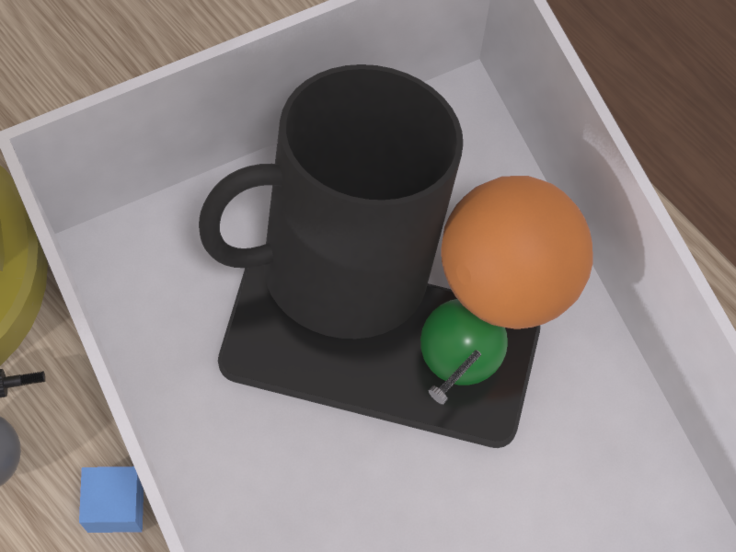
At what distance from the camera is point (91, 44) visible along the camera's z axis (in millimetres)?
836

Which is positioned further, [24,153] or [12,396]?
[12,396]

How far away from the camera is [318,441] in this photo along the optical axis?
2.489ft

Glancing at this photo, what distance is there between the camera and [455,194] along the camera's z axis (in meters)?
0.81

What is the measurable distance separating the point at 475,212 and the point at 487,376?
3.58 inches

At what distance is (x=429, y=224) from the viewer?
698 millimetres

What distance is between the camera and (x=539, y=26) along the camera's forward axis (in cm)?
72.1

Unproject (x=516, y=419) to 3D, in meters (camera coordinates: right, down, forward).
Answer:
(0.074, 0.072, 0.756)

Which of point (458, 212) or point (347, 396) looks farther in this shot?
point (347, 396)

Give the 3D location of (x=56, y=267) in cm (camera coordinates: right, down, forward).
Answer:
(-13.7, -0.4, 66.4)

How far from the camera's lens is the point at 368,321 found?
0.74 metres

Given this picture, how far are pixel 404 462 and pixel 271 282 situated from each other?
0.11 m

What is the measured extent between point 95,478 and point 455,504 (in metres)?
0.18

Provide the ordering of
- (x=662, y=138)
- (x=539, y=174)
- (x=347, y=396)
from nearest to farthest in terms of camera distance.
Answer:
(x=347, y=396), (x=539, y=174), (x=662, y=138)

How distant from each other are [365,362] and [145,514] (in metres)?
0.13

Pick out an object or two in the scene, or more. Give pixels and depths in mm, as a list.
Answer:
- mug [339,236]: 688 mm

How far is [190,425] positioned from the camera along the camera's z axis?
760 millimetres

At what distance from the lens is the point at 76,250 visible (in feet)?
2.60
